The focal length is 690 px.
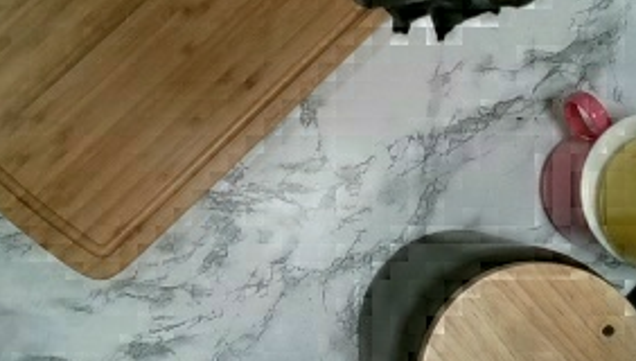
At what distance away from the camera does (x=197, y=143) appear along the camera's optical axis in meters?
0.52

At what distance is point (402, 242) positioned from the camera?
0.56 meters

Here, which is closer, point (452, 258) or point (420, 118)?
point (452, 258)

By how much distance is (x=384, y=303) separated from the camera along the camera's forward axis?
1.596 ft

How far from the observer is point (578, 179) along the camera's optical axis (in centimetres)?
49.9

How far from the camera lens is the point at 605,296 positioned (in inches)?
16.16

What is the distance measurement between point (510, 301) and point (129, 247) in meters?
0.28

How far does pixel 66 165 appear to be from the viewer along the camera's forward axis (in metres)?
0.52

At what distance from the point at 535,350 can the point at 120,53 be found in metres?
0.35

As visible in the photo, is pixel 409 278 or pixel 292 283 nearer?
pixel 409 278

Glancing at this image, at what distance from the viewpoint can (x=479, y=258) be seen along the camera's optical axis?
42.8 centimetres

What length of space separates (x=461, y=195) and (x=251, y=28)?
0.694 ft

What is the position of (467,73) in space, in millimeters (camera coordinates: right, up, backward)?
(120, 86, -558)

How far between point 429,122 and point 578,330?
0.678ft

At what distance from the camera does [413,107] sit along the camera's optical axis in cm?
55.4

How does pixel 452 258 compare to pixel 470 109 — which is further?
pixel 470 109

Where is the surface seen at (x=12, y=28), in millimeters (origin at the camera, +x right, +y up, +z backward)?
(-228, 113, -510)

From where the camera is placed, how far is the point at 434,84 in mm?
555

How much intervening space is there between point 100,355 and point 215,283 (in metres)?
0.10

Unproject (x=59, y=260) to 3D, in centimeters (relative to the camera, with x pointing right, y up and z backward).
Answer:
(-19.3, -6.0, -52.0)

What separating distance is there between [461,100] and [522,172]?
0.250ft
